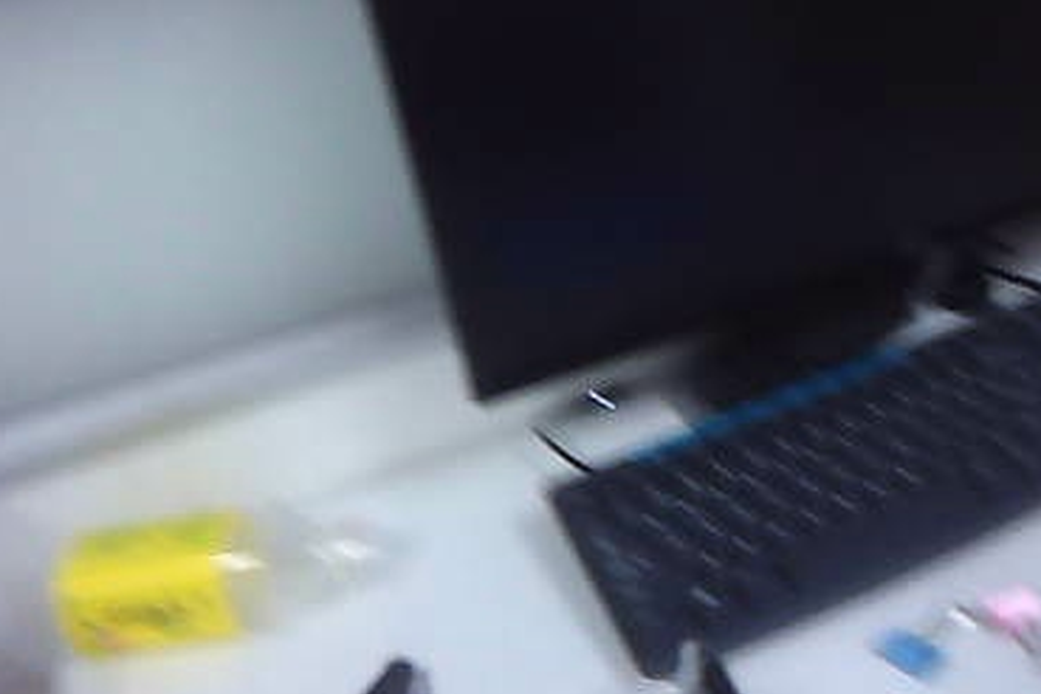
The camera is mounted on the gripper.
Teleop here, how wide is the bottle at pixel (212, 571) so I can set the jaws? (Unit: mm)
Roughly 64 millimeters
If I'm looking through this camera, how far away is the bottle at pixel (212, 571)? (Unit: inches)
Roughly 25.5 inches
